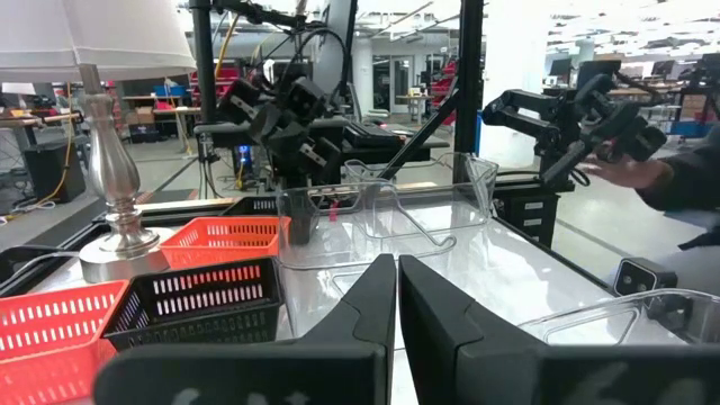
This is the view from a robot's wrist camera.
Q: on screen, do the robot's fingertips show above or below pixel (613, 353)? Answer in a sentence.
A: In the picture, the robot's fingertips are above pixel (613, 353).
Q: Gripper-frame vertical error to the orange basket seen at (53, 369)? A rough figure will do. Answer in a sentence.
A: From the hand camera's perspective, the orange basket seen at (53, 369) is offset from the gripper centerline by 161 mm down.
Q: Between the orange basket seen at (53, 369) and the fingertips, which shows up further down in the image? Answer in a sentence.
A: The orange basket seen at (53, 369) is further down in the image.
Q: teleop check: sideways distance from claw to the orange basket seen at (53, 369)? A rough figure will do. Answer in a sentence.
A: For the fingers to line up with the orange basket seen at (53, 369), the hand should shift 252 mm left.
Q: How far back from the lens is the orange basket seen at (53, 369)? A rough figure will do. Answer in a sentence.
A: The orange basket seen at (53, 369) has a depth from the camera of 281 mm.
